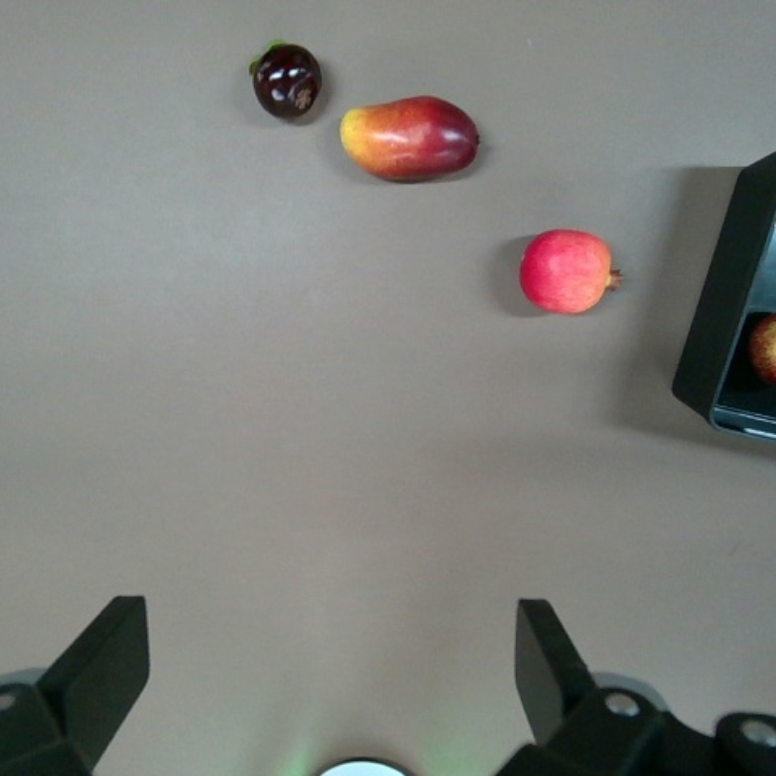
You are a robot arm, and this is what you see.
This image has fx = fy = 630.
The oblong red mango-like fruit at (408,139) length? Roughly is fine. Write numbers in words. One hundred fifteen millimetres.
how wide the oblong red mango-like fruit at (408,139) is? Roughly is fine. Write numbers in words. Sixty-eight millimetres.
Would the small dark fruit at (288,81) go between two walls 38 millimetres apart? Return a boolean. False
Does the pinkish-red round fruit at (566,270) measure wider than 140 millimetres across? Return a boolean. False
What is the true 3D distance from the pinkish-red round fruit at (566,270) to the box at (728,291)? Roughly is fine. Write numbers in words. One hundred forty-four millimetres.
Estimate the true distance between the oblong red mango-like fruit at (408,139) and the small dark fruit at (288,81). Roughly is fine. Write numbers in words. One hundred sixteen millimetres.
